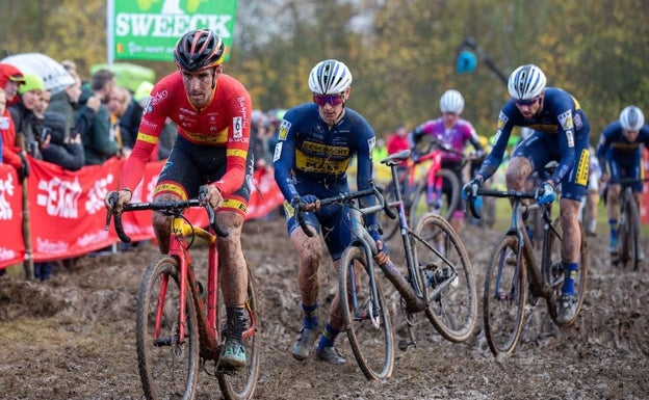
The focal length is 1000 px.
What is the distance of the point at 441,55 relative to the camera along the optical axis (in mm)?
41406

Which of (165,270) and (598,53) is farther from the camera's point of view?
(598,53)

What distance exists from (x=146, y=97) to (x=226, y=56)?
4.56 feet

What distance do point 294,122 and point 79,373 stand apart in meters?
2.43

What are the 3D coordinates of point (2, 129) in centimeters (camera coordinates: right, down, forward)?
(-310, -68, 965)

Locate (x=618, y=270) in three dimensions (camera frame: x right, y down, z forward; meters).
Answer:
(3.80, 0.92, 12.98)

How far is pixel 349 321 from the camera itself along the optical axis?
693 centimetres

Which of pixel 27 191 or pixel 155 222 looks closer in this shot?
pixel 155 222

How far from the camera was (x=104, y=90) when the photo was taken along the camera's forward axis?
1277 cm

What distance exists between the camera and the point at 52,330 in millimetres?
8633

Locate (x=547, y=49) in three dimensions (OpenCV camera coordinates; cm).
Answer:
(836, -565, 3756)

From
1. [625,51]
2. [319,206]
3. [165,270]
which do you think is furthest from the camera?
[625,51]

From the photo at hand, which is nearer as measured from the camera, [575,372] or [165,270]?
[165,270]

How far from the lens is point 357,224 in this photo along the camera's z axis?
7.39m

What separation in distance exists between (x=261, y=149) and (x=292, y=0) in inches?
1265

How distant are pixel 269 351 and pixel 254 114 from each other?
12334mm

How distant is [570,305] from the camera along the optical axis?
8977mm

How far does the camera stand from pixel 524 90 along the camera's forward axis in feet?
28.5

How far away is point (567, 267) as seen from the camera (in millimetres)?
9125

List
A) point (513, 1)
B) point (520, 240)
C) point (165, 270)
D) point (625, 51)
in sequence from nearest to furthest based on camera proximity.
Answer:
1. point (165, 270)
2. point (520, 240)
3. point (625, 51)
4. point (513, 1)

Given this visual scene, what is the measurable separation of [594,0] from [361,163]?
29.6 metres

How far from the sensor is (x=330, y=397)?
673 centimetres

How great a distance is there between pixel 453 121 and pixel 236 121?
7711mm
